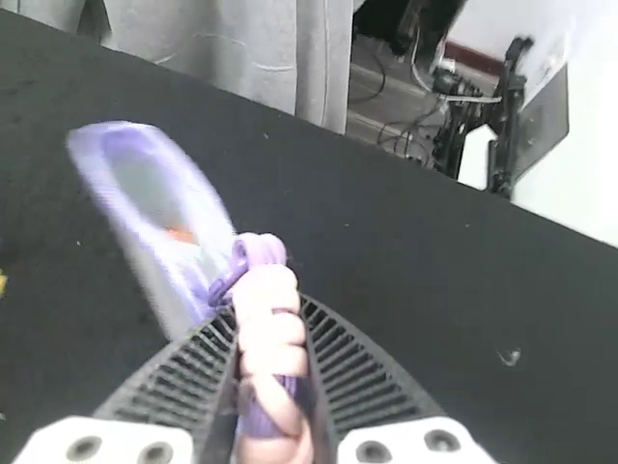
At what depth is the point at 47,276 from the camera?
1.200ft

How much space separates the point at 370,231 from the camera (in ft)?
1.413

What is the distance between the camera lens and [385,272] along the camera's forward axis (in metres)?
0.414

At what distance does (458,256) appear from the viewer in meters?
0.432

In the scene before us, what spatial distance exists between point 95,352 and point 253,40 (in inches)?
17.22

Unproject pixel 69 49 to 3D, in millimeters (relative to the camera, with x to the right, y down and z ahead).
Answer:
(-257, -194, 479)

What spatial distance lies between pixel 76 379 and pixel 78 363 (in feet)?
0.038

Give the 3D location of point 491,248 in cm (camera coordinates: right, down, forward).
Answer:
(18.8, 2.1, 44.1)

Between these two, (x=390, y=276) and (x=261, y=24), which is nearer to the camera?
(x=390, y=276)

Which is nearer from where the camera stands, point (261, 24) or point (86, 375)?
point (86, 375)

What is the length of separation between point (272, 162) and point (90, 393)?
0.855 ft

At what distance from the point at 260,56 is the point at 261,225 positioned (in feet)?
0.972

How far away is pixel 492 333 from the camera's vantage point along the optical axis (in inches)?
15.77

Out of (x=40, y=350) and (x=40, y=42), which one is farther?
(x=40, y=42)

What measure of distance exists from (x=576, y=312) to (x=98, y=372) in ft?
1.416

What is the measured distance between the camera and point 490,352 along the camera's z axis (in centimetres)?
39.2

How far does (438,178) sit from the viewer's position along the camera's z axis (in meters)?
0.473

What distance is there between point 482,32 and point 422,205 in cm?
135.2

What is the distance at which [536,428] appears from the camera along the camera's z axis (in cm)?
36.8

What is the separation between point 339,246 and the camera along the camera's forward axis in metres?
0.419

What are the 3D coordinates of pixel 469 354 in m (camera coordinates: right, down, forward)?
(0.147, 0.112, 0.389)
